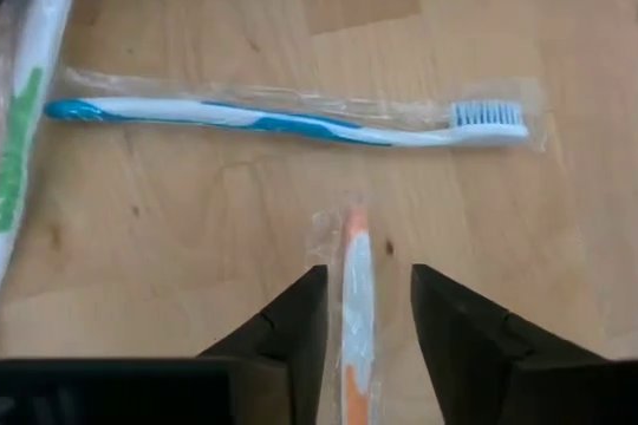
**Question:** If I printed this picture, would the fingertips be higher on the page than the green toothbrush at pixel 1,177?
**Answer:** no

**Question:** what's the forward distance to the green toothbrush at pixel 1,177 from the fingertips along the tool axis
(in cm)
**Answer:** 4.1 cm

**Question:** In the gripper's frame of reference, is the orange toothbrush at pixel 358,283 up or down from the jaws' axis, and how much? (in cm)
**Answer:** down 2.4 cm

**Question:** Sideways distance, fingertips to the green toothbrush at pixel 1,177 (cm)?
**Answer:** left 13.4 cm

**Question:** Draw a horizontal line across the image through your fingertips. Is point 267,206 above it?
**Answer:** yes

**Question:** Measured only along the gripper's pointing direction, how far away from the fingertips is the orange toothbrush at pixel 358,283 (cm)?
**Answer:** 3.8 cm

